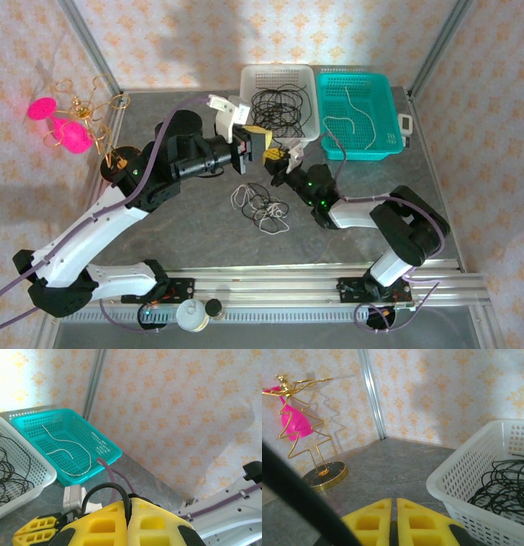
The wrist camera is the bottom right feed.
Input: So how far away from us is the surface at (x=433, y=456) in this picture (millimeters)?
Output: Roughly 535 millimeters
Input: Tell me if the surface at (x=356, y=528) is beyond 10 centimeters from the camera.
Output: Nope
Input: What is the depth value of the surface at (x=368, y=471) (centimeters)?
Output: Roughly 53.8 centimeters
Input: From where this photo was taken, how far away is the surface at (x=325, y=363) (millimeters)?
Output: Roughly 618 millimeters
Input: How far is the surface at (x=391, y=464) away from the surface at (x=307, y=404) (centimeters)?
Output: Roughly 38.9 centimeters
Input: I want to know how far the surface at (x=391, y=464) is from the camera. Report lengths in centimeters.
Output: Roughly 54.5 centimeters
